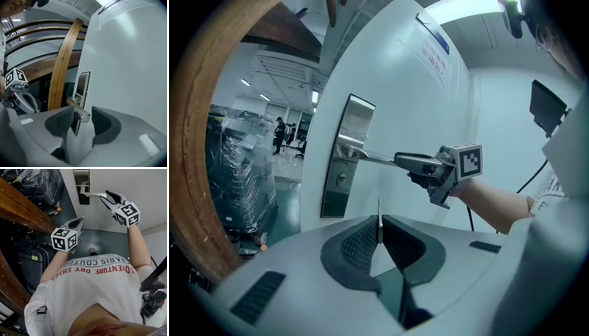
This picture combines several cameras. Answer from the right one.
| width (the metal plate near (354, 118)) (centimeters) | 6.8 |
